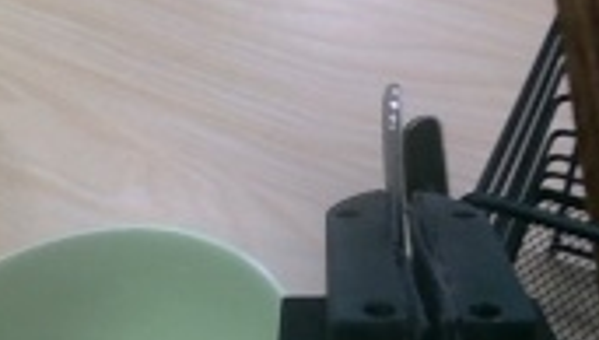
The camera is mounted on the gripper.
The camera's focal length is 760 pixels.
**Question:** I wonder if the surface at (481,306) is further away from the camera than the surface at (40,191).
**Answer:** No

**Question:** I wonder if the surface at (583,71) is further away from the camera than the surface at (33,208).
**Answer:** No

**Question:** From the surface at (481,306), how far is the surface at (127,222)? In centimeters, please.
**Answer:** Approximately 26.4 cm

